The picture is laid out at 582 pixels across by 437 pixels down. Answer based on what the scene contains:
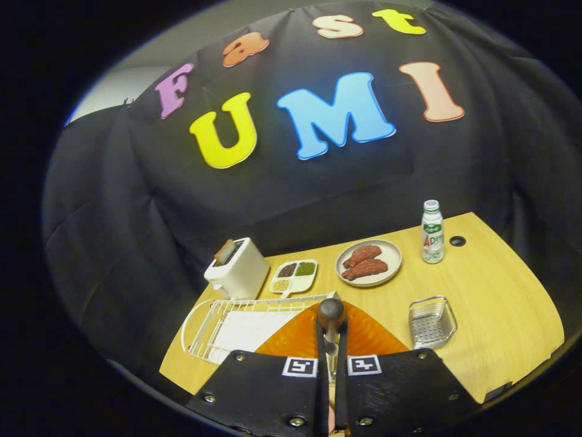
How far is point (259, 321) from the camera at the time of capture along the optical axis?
48.8 cm

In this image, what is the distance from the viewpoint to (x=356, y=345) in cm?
7.8

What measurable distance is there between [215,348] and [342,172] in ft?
2.525

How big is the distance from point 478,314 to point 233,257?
0.684 metres

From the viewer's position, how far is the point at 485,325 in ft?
0.591

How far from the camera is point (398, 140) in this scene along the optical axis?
1.801ft

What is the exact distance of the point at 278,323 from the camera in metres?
0.459

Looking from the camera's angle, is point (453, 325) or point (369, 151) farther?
point (369, 151)

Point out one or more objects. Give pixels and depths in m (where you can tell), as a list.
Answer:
- white wire dish rack (224, 327)
- small drink bottle (432, 232): 0.387 m
- small metal mesh basket (431, 322)
- table (503, 303)
- metal spoon (330, 311)
- white toaster (237, 268): 0.586 m

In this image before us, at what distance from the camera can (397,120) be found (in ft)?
1.691

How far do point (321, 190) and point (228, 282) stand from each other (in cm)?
47.4

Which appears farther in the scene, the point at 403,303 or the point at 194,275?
the point at 194,275

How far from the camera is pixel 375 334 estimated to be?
84 mm

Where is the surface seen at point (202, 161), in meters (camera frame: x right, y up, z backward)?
(-0.392, 0.277, -0.763)

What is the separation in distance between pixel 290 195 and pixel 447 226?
1.968ft

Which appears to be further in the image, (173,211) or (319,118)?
(173,211)

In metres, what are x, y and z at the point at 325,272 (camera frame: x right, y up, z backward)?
(0.107, -0.198, -0.609)

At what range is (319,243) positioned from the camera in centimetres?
80.8
